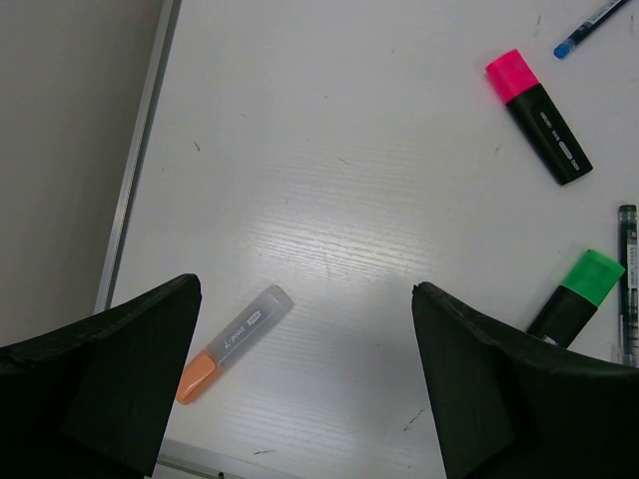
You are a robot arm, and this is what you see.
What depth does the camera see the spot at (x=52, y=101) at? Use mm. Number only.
305
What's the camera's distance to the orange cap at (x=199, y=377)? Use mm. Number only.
295
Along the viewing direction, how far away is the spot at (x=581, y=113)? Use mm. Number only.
285
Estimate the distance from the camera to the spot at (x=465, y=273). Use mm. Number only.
287
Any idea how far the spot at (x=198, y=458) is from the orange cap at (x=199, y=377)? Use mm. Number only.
70
